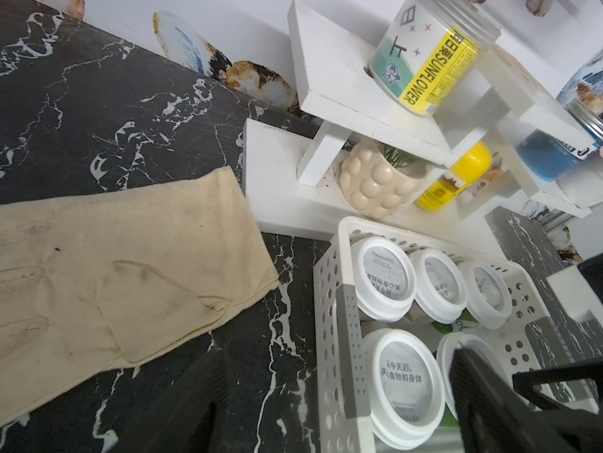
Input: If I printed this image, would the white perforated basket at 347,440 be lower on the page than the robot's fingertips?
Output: Yes.
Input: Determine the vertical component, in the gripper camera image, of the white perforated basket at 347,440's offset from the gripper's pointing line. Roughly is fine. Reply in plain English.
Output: It's 13 cm down.
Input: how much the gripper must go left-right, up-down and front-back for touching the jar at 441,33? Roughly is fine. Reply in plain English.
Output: Move the gripper 8 cm right, 9 cm up and 20 cm forward.
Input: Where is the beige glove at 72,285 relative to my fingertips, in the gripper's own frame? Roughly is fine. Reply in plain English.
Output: The hand-frame displacement from the fingertips to the beige glove at 72,285 is 18 cm left, 5 cm down and 9 cm forward.
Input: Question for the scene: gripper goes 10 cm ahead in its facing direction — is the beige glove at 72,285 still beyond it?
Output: no
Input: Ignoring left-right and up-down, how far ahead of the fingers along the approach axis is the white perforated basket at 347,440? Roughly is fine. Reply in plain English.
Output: Roughly 4 cm.
